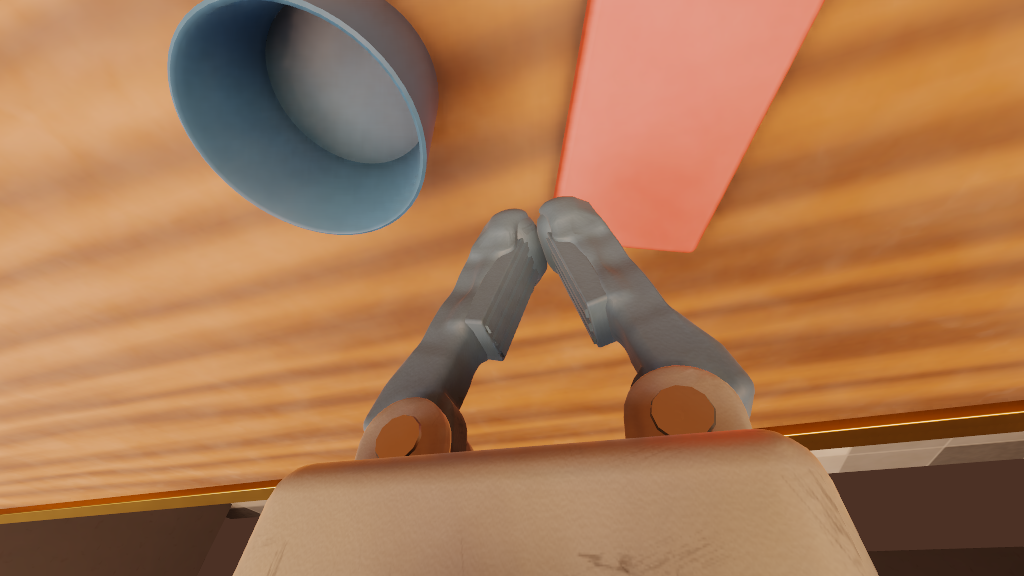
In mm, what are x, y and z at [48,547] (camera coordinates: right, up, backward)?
(-3061, -1714, -2636)

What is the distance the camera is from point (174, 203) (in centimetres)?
22.0

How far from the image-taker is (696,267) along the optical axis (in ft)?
0.78

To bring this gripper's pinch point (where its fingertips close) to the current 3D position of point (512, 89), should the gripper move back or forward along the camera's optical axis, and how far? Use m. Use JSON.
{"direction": "forward", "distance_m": 0.050}

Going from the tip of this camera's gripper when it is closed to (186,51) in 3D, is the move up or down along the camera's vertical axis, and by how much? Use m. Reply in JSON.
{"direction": "up", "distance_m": 0.053}

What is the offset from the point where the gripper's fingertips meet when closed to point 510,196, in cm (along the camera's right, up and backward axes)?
(-1.0, 3.0, -8.7)

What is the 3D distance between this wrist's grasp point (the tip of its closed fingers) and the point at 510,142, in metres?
0.08

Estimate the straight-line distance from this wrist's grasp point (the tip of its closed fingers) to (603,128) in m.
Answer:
0.07

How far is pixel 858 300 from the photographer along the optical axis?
0.824ft

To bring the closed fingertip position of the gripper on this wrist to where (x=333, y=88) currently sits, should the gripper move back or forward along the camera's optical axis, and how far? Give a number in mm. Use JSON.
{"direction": "forward", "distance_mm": 44}

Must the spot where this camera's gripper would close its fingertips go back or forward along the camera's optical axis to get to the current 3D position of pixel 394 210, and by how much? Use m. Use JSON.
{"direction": "forward", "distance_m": 0.034}

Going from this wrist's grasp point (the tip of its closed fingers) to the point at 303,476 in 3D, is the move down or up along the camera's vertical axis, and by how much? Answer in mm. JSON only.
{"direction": "down", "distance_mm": 44}

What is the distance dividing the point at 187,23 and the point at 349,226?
0.242 feet

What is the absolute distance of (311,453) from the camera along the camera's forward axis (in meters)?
0.46

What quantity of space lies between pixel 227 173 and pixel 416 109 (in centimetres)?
7.7

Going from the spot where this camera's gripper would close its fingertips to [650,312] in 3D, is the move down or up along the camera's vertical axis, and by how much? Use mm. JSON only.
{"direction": "down", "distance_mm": 22}

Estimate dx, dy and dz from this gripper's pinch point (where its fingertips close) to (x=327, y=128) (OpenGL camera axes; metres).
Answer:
(-0.091, 0.054, -0.056)

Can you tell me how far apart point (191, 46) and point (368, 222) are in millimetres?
72

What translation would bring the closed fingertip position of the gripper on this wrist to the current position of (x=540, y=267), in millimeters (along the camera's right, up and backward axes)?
(-1, -11, 5)

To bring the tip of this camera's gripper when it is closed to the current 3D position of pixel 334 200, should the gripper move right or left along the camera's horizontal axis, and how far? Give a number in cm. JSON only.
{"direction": "left", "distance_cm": 8.5}
